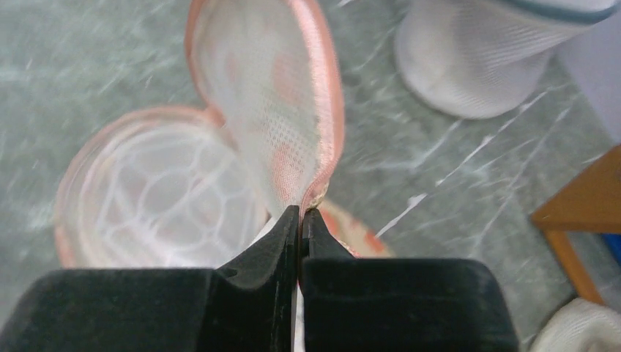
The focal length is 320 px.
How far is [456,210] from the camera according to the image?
1.158ft

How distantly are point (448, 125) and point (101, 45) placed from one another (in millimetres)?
362

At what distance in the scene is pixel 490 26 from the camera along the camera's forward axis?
0.249 metres

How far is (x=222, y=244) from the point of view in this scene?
293 millimetres

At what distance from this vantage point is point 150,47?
0.981ft

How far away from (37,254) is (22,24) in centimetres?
20.0

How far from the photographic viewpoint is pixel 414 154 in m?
0.349

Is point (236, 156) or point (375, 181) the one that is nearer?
point (236, 156)

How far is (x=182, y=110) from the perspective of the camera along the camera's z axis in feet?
0.982

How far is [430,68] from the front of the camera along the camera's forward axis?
0.302 m

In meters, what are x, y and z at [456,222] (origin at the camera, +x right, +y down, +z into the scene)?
(0.156, 0.053, 0.351)

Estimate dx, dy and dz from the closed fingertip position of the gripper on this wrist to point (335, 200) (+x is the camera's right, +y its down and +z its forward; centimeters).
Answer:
(2.5, 0.8, 17.4)

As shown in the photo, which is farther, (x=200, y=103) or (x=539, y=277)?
(x=539, y=277)

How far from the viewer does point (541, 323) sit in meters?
0.361

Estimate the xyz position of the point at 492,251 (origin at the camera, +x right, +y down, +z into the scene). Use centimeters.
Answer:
(19.9, 8.8, 35.7)

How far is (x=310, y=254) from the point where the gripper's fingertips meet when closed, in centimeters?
6.2

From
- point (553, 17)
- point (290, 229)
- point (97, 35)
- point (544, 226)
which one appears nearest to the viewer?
point (290, 229)

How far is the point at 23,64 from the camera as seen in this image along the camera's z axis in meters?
0.273

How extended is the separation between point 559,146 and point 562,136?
15mm

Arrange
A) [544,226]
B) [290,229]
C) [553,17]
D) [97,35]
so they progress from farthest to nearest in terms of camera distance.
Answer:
[544,226] → [97,35] → [553,17] → [290,229]

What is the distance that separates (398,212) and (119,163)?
27.3 centimetres

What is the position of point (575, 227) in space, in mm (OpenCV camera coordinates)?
(263, 54, 319)

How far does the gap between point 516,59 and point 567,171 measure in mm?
221

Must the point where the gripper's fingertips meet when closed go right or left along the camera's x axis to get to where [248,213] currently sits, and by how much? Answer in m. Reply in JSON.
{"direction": "left", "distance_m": 0.058}

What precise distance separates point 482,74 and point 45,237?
1.304ft

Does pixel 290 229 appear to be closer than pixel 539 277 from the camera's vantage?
Yes

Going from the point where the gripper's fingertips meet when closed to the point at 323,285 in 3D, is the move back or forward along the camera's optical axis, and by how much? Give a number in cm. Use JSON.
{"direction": "back", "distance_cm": 11.7}
